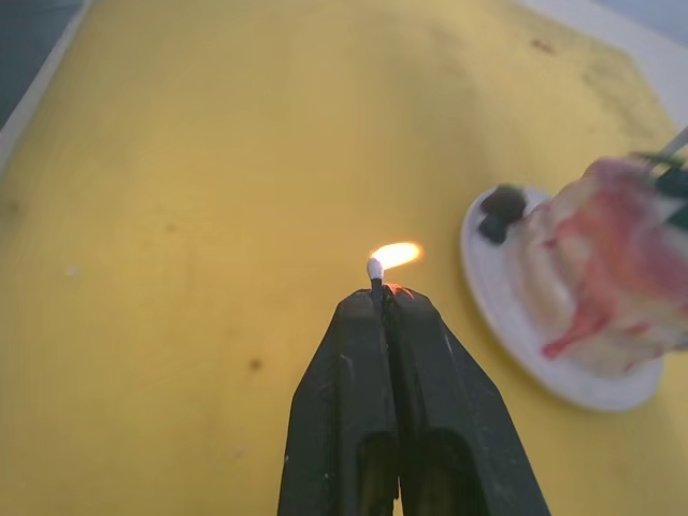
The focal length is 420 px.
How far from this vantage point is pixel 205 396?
132 millimetres

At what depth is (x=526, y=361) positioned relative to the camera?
17.5cm

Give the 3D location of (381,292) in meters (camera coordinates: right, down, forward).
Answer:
(0.008, 0.008, 0.094)

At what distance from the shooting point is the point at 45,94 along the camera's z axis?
0.16m

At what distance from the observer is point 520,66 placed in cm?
37.0

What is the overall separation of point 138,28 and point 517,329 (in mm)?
226

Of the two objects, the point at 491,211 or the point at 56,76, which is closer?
the point at 56,76

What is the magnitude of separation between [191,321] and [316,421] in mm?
93

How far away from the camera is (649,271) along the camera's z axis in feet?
0.49

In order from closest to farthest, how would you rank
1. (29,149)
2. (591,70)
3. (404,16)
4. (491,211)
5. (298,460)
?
(298,460) < (29,149) < (491,211) < (404,16) < (591,70)

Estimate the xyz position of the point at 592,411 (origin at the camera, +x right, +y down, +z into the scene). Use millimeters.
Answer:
(119, 75, 202)

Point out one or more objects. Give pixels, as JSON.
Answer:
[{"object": "match", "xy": [376, 272]}]

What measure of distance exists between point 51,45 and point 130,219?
8.8cm

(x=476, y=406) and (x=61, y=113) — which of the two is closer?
(x=476, y=406)

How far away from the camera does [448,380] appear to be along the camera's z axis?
0.07m

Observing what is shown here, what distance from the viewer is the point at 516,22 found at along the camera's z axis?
0.42 metres

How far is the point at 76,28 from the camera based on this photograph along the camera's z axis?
187 mm

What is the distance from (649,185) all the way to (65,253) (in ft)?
0.70
